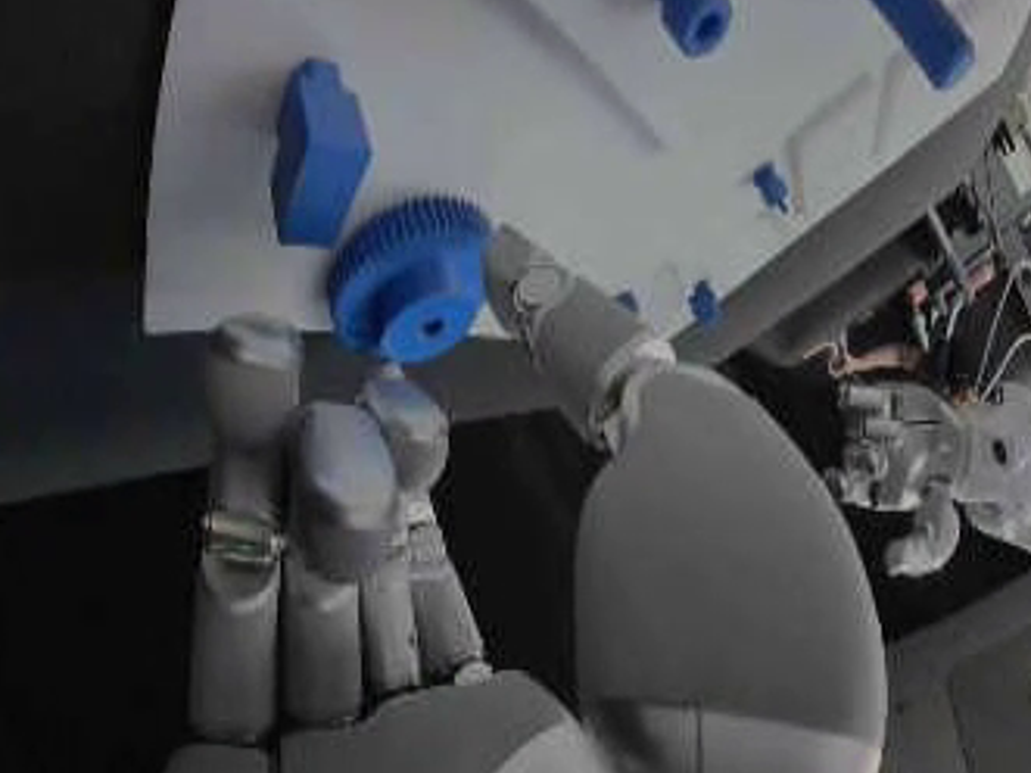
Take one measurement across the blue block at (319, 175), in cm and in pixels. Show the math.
Physical size ≈ 3.2 cm
Edge pixels: (310, 249), (333, 63)
Size in the image = √((333 − 310)² + (249 − 63)²) = 187 px
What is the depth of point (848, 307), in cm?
104.5
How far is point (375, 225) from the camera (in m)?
0.113
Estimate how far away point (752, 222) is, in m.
0.220
